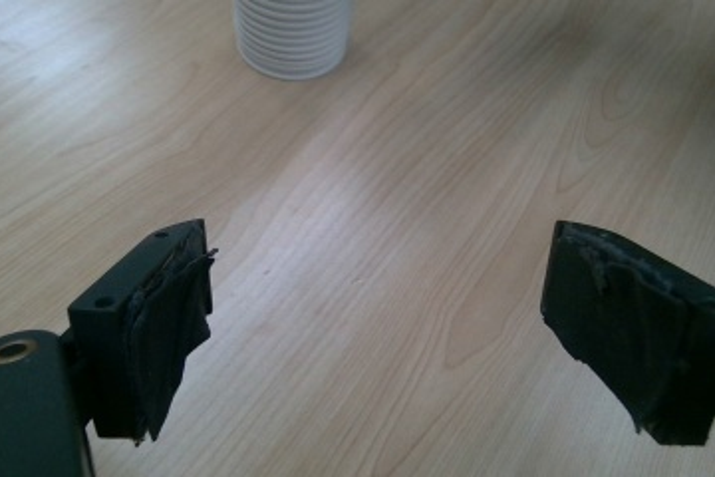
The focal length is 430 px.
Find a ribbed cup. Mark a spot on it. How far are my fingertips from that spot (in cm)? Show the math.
Where the fingertips would meet: at (370, 267), depth ≈ 11.4 cm
Ribbed cup: at (294, 38), depth ≈ 24.4 cm
Forward = object depth - fingertip depth = 24.4 - 11.4 = 13.0 cm
Right of the fingertips ≈ -3.2 cm
Down from the fingertips ≈ -12.1 cm
Straight-line distance = √(forward² + right² + down²) = √(13.0² + (-3.2)² + (-12.1)²) = 18.0 cm
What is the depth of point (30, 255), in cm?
20.4
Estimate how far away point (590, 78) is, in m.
0.298
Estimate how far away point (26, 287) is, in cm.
19.7
